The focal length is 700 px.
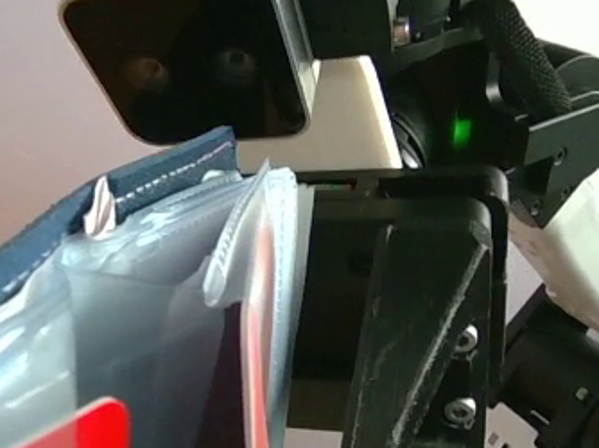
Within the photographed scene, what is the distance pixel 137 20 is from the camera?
0.133 metres

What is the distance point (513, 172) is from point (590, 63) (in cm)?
4.9

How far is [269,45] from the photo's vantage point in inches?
5.37

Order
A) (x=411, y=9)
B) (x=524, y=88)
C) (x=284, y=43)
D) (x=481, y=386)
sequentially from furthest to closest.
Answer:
(x=524, y=88) > (x=411, y=9) > (x=481, y=386) > (x=284, y=43)

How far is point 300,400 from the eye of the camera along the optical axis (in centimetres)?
18.6

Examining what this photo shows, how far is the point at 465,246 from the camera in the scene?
0.149 meters

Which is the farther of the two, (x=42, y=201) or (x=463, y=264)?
(x=42, y=201)

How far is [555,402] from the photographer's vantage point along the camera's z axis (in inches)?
17.98

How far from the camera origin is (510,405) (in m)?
0.480

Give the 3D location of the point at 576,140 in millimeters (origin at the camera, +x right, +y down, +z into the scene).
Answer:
(98, -29, 261)

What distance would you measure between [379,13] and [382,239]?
46 mm

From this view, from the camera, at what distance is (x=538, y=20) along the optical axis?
73.0cm

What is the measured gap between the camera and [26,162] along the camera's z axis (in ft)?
2.566

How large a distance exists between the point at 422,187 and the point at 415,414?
0.063 m

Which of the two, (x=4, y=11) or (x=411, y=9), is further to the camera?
(x=4, y=11)

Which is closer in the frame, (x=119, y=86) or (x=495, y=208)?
(x=119, y=86)

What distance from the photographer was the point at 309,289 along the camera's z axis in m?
0.173

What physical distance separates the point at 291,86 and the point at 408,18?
82mm

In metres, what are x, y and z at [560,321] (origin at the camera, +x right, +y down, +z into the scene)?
(0.172, 0.065, 0.471)

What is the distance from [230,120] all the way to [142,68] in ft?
0.072

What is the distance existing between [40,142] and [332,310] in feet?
2.236

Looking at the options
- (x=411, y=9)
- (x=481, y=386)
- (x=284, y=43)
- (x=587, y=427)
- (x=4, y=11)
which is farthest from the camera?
(x=4, y=11)

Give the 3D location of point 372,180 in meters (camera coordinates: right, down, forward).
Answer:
(0.018, -0.010, 0.176)
